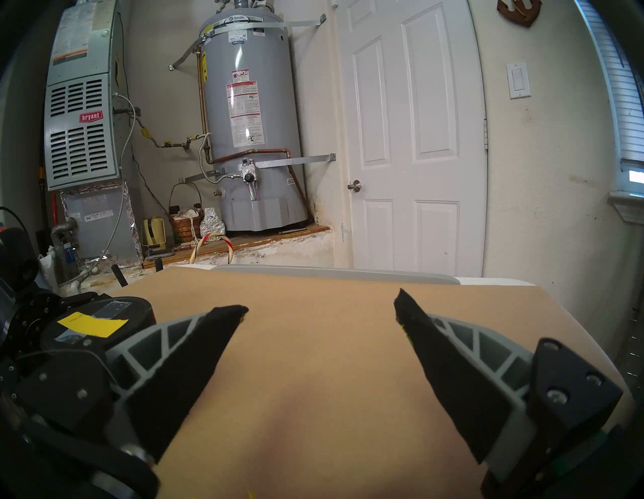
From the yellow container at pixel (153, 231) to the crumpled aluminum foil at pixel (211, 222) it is 356 millimetres.
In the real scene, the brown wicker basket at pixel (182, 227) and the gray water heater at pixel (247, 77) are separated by 988 millimetres, point to point.
